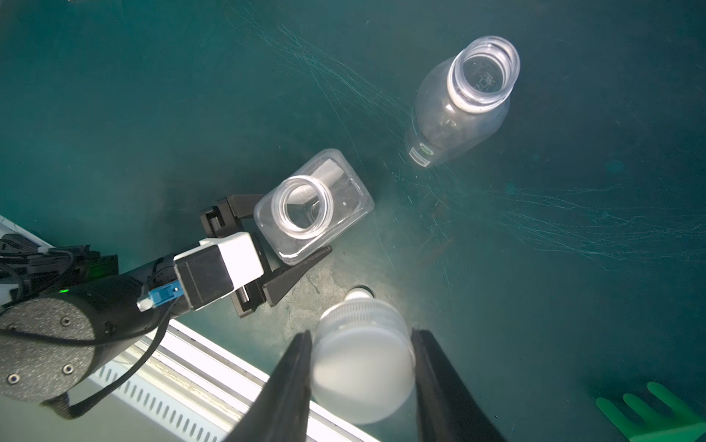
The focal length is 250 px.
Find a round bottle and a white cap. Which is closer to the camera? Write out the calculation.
Round bottle: pixel (457, 107), depth ≈ 17.0 cm
White cap: pixel (363, 355), depth ≈ 8.4 cm
Compare the depths: 8.4 < 17.0
Closer: white cap
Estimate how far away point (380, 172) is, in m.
0.321
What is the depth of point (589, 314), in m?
0.292
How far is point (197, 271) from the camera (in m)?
0.163
